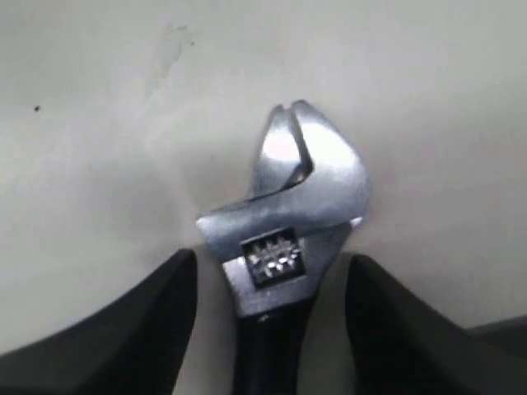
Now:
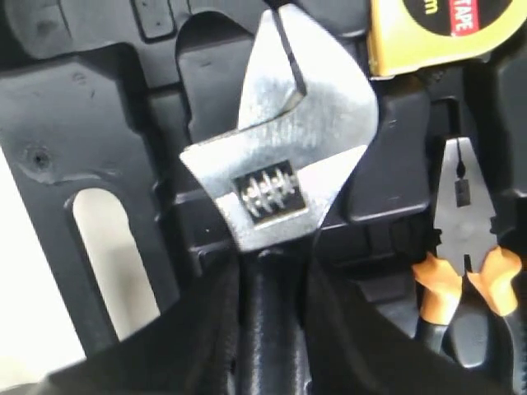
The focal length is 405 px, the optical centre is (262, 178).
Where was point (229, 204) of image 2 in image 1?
moved
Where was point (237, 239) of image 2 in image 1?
moved
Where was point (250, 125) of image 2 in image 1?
moved
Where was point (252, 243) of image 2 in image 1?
moved
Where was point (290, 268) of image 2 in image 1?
moved
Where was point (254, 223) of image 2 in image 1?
moved
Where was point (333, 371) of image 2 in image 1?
on the gripper
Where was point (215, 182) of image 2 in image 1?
moved
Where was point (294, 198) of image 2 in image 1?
moved
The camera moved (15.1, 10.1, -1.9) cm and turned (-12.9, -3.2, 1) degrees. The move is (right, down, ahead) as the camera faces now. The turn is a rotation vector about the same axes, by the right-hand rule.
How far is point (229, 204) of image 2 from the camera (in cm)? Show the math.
In image 1: it moved, so can't triangulate
Depth ~ 11.5 cm
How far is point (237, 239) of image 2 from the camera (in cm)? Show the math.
In image 1: it moved, so can't triangulate
Depth ~ 11.6 cm
